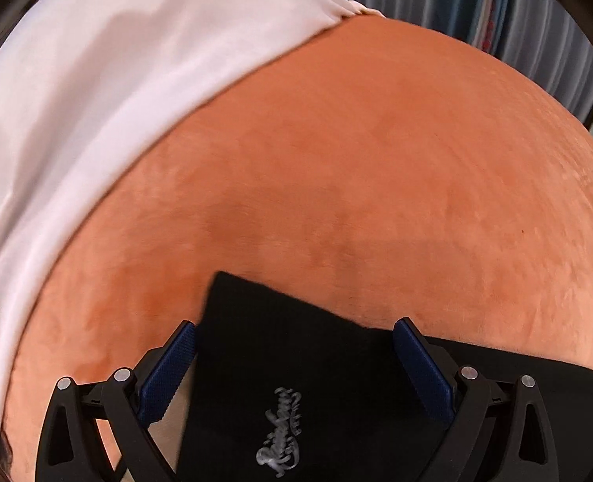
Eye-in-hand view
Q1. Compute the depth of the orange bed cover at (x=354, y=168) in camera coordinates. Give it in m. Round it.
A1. around 0.17 meters

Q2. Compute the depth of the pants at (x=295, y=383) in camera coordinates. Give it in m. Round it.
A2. around 0.10 meters

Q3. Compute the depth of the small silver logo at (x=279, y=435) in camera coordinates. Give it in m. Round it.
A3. around 0.09 meters

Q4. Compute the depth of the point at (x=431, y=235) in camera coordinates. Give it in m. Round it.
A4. around 0.14 meters

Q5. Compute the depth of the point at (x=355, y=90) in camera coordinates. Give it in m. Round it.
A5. around 0.23 meters

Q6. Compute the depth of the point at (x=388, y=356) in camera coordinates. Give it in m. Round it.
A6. around 0.11 meters

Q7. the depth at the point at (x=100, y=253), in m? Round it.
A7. around 0.15 meters

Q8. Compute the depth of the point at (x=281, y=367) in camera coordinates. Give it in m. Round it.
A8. around 0.11 meters

